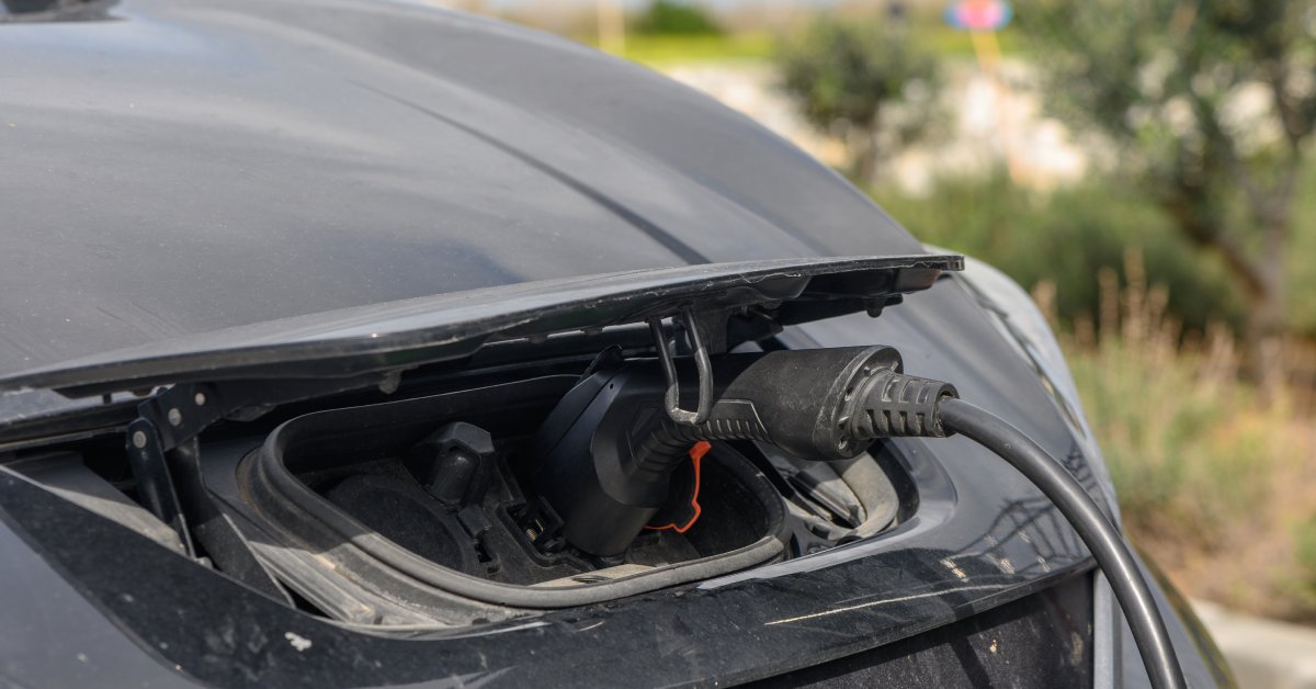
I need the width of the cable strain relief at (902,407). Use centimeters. About 2.9 cm, judging by the image.
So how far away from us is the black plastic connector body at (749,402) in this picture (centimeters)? Depth: 91.5 cm.
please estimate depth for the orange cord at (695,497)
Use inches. About 39.7 in from the camera.
